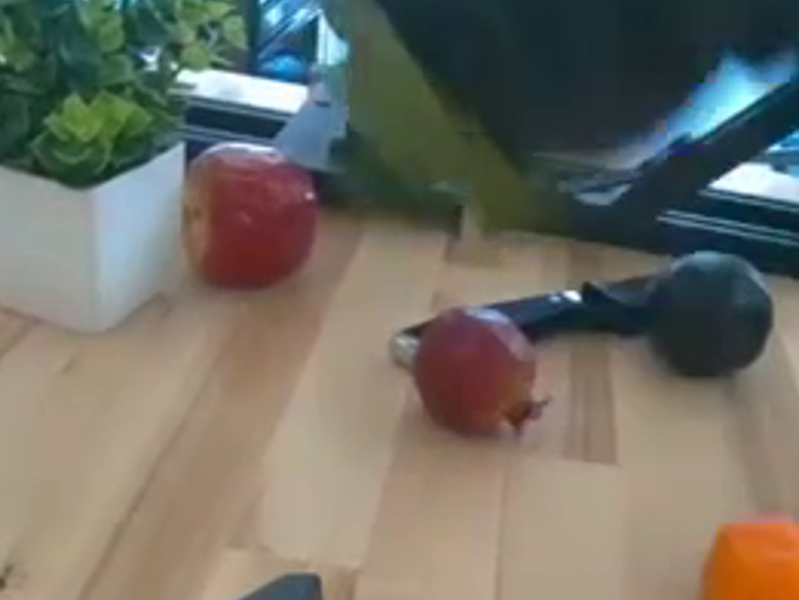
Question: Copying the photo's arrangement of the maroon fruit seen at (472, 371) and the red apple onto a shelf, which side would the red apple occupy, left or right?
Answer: left

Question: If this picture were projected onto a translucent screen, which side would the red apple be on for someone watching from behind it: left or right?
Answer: right

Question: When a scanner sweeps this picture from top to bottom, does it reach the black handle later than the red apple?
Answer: yes

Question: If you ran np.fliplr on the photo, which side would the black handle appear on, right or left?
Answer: left

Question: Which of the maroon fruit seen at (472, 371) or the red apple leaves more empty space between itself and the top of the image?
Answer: the maroon fruit

